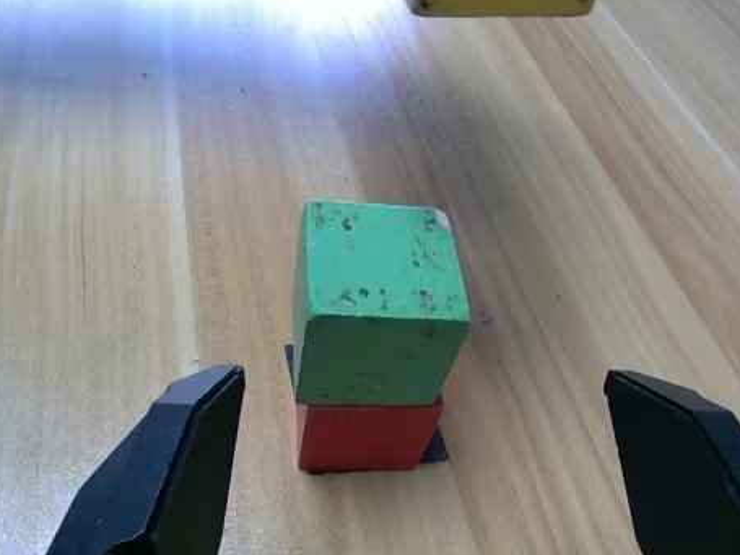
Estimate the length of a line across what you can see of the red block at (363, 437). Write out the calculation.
True span ≈ 4.1 cm
Endpoints: (299, 440), (433, 434)
Span in pixels = √((433 - 299)² + (440 - 434)²) = 134 px
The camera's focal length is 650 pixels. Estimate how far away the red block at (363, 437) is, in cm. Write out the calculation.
Distance = focal length × true span / span in pixels = 650 × 4.1 / 134 = 19.9 cm
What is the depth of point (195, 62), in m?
0.339
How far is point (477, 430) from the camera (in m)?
0.234
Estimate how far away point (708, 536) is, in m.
0.093
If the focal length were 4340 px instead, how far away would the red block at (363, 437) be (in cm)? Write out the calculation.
Distance = focal length × true span / span in pixels = 4340 × 4.1 / 134 = 132.8 cm
